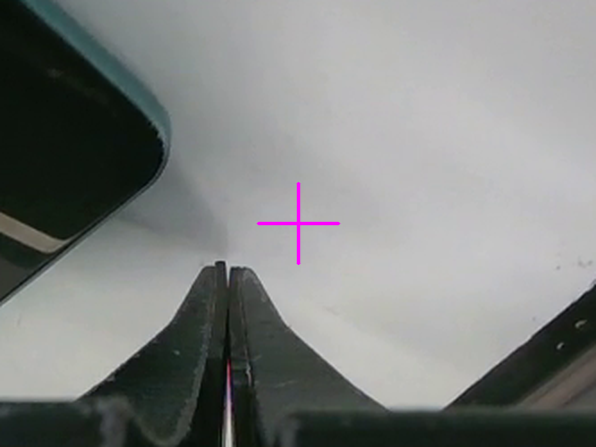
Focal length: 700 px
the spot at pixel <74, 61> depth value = 12 centimetres
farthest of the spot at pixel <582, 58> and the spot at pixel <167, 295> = the spot at pixel <167, 295>
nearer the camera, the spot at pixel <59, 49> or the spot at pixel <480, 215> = the spot at pixel <59, 49>
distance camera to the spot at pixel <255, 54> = 13 centimetres
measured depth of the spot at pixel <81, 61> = 12 centimetres
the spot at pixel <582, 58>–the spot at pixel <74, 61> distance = 10 centimetres
